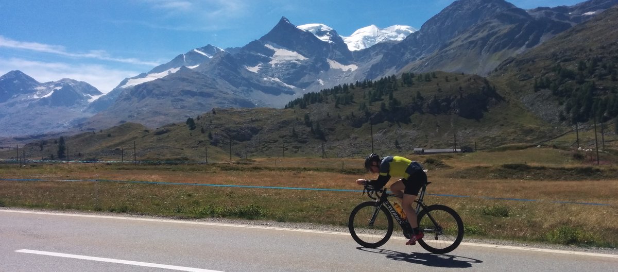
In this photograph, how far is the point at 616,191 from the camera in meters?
31.0

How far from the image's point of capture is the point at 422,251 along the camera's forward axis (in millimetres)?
10492

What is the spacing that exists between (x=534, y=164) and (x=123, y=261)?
64216 mm

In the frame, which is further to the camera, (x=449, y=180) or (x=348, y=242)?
(x=449, y=180)

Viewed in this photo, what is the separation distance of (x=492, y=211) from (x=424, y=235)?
285 inches

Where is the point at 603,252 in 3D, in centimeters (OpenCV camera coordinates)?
(690, 273, 1024)

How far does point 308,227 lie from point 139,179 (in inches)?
1205

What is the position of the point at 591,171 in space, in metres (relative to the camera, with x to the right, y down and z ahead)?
(34.55, 4.31, 53.47)

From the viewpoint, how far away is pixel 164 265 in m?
9.16

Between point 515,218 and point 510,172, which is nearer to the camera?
point 515,218

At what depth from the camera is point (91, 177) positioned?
43.0m

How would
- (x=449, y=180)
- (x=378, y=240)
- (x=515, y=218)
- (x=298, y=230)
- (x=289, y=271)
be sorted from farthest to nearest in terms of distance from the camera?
1. (x=449, y=180)
2. (x=515, y=218)
3. (x=298, y=230)
4. (x=378, y=240)
5. (x=289, y=271)

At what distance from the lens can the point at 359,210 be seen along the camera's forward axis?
10992mm

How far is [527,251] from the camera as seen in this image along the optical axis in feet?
33.7

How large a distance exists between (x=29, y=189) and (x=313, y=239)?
21554 millimetres

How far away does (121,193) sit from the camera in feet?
77.7

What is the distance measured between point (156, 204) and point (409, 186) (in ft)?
42.3

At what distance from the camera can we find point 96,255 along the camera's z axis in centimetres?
1002

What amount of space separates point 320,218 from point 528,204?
10.3 m

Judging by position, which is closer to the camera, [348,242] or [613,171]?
[348,242]

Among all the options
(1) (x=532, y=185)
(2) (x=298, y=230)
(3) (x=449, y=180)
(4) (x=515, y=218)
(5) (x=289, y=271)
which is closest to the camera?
(5) (x=289, y=271)

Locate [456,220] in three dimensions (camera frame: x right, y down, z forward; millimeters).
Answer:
(3402, 1941, 10078)

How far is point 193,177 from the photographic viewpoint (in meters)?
42.8
